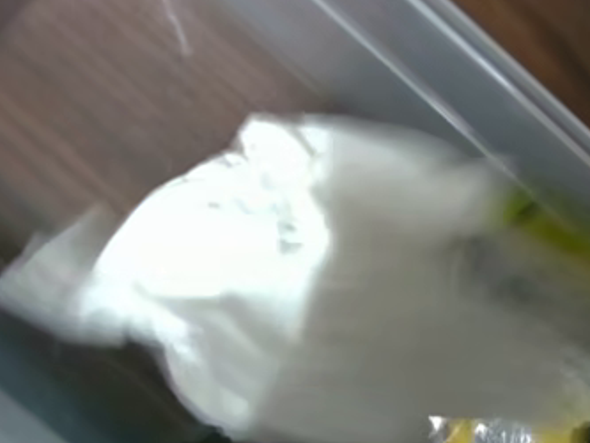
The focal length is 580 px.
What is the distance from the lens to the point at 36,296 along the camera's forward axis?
0.672 feet

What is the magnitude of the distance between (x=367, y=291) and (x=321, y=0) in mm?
102

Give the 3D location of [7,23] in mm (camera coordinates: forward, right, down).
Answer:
(213, -93, -65)

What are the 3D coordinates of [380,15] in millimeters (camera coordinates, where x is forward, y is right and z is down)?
(204, 31, -73)

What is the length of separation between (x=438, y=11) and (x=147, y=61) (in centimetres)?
10.2

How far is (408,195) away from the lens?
7.46 inches

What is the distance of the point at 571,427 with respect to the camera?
0.180 metres

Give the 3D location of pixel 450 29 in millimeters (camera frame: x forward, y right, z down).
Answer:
(202, 56, -69)

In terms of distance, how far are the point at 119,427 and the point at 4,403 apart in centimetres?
3.8

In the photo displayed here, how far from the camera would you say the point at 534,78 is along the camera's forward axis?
198 millimetres

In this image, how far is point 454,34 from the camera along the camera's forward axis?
0.201 meters

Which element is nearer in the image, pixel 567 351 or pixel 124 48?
pixel 567 351

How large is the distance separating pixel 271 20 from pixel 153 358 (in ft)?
0.398

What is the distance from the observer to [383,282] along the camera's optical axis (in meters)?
0.190

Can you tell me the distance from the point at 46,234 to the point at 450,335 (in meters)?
0.138

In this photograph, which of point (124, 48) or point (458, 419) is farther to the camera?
point (124, 48)

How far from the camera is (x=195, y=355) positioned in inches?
7.39

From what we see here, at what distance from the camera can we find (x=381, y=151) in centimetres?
19.1

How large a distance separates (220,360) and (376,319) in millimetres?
51

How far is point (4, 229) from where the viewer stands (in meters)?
0.208

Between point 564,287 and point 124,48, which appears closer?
point 564,287
